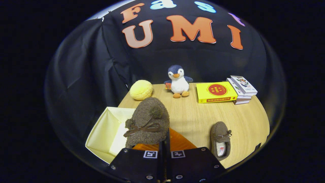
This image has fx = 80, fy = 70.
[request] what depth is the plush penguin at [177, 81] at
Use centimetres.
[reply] 50.6 cm
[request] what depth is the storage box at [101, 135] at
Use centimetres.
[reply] 25.2 cm
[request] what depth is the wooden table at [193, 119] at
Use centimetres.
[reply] 39.1 cm
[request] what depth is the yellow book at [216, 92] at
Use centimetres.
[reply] 45.0 cm
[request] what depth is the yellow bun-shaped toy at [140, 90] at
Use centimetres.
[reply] 51.7 cm
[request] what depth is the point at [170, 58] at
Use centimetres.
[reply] 64.2 cm
